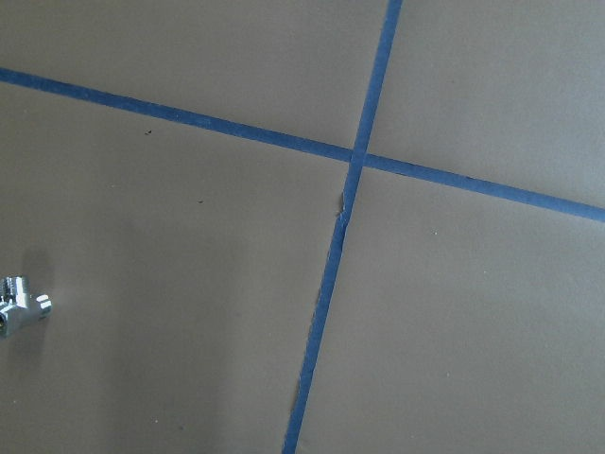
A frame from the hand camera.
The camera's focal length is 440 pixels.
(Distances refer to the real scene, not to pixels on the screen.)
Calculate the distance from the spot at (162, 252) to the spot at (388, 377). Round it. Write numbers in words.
Eight inches.

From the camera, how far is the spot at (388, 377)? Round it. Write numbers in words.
Thirteen inches.

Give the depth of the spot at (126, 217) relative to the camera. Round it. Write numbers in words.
Thirteen inches.

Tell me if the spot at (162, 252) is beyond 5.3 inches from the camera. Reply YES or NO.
YES.

